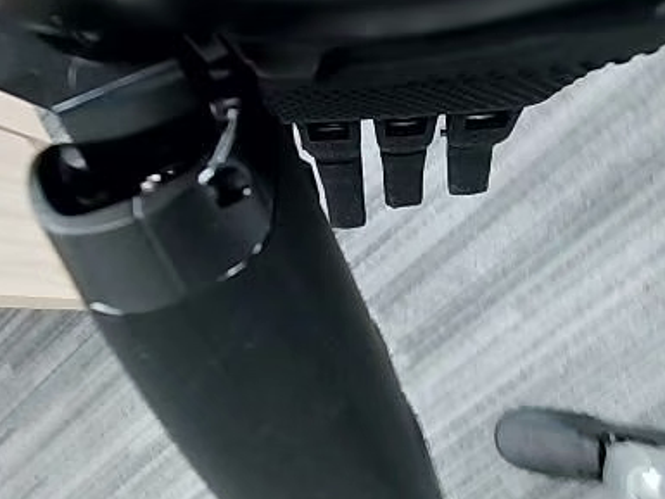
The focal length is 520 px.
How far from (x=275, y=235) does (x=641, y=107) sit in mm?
627

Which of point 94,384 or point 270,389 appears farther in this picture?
point 94,384

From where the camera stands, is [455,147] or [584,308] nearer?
[455,147]

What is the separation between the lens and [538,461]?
55.0 cm

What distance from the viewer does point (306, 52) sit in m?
0.054

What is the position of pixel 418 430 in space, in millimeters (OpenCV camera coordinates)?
(14, 30, 88)

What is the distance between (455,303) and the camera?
0.614 metres

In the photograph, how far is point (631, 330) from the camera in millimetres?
541

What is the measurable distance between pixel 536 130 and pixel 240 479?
0.609 meters

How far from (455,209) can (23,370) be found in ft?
2.433

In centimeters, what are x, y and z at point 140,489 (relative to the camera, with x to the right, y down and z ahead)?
(-27.1, 33.9, 74.6)

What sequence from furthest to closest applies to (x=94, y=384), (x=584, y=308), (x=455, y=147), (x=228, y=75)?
(x=94, y=384), (x=584, y=308), (x=455, y=147), (x=228, y=75)

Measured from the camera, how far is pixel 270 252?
0.061 metres

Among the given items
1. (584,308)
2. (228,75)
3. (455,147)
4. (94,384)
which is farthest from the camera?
(94,384)

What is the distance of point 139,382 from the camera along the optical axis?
67 millimetres

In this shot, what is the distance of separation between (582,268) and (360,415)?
1.838 feet

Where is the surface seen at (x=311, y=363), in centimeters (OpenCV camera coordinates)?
(-0.3, 1.5, 6.7)

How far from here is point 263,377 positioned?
2.57 inches

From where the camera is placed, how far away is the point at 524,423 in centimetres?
56.2

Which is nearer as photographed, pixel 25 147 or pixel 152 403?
pixel 152 403

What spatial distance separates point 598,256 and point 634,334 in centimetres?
8.7

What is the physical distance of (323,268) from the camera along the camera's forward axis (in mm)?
68

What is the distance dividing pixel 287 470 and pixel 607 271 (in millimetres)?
570
